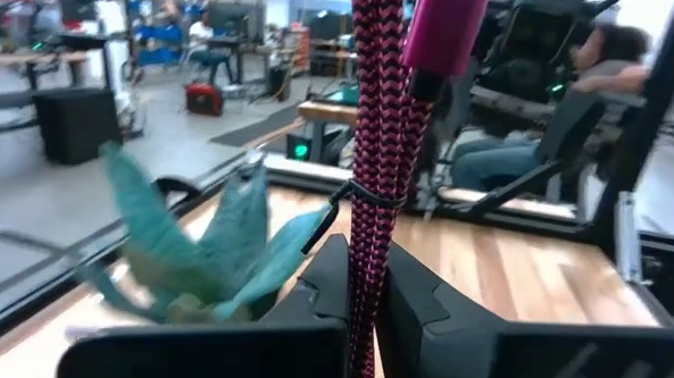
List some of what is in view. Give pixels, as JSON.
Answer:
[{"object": "magenta cable", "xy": [376, 153]}]

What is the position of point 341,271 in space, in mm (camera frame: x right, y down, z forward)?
(1, 18, 80)

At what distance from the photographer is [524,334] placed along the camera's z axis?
0.036 metres

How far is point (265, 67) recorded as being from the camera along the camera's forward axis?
555.3 centimetres

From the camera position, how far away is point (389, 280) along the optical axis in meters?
0.080

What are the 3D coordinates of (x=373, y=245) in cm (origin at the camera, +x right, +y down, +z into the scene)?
(0.8, 1.3, 8.4)

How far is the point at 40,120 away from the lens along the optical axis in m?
2.835

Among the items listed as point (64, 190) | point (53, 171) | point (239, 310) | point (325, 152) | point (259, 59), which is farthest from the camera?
point (259, 59)

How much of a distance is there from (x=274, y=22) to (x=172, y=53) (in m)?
1.555

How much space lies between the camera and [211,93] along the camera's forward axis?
4631 millimetres

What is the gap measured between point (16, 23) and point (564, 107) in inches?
173.86

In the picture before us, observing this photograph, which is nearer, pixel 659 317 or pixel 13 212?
pixel 659 317

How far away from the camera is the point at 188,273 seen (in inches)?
8.94

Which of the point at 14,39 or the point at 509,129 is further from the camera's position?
the point at 14,39

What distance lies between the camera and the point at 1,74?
11.237 feet

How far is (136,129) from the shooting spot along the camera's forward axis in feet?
12.238

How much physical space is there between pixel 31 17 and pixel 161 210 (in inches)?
170.06

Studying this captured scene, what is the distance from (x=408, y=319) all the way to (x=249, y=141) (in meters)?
3.906
